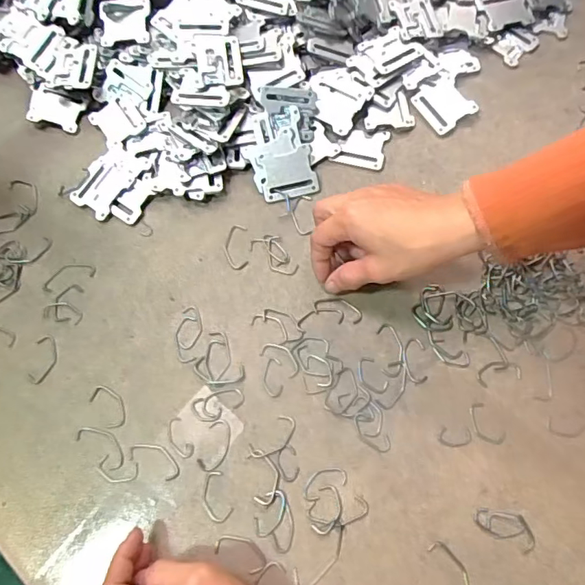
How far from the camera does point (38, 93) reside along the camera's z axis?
490 mm

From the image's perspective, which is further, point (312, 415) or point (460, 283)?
point (460, 283)

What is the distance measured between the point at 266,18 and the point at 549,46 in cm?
28.4

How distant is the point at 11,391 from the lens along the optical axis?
1.287 ft

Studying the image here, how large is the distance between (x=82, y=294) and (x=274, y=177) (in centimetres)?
19.4

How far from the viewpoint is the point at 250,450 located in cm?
36.5

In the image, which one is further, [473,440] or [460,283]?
[460,283]

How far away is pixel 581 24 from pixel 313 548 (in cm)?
55.2

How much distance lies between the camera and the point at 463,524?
0.339 m

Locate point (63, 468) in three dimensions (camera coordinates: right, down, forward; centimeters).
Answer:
(-17.1, 13.2, 37.0)

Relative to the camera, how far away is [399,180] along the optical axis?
44.9 cm

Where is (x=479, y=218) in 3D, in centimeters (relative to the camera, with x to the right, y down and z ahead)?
(11.5, -4.6, 30.4)

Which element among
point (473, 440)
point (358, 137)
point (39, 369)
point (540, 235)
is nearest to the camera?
point (540, 235)

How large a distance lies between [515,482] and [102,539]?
29.2 centimetres

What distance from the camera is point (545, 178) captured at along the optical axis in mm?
287

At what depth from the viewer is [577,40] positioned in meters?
0.496

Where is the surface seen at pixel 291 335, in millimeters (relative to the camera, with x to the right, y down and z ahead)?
(-1, 34, 397)

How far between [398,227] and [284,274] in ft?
0.401

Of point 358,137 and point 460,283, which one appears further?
point 358,137

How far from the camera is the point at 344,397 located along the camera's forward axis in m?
0.375

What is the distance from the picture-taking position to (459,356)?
38.3 cm

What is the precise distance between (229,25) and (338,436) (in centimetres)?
37.6

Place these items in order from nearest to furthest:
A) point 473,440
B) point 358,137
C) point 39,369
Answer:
1. point 473,440
2. point 39,369
3. point 358,137
